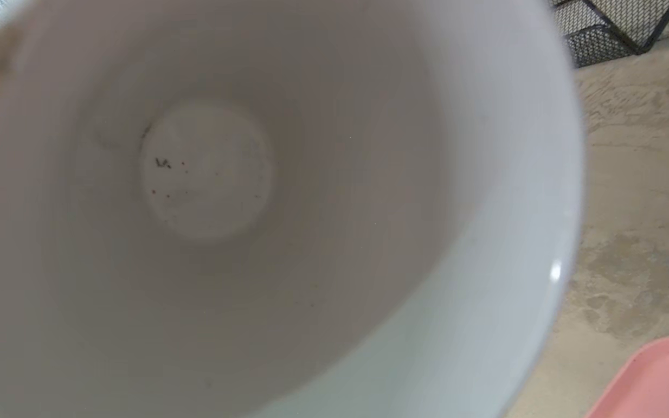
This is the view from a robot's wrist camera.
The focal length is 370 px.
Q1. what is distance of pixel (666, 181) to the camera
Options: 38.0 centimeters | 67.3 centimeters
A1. 38.0 centimeters

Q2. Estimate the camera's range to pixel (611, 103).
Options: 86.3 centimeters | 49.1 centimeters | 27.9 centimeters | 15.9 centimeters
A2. 49.1 centimeters

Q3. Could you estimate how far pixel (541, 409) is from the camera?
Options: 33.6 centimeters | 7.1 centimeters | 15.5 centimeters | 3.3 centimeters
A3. 33.6 centimeters

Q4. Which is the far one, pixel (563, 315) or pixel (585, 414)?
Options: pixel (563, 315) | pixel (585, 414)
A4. pixel (563, 315)

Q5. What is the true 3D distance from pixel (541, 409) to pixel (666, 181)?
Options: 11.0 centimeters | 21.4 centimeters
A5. 21.4 centimeters

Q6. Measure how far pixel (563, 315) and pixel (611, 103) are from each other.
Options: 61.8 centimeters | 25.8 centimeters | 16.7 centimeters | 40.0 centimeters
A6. 25.8 centimeters

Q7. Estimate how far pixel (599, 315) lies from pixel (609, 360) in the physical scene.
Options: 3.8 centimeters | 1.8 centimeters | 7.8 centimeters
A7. 3.8 centimeters

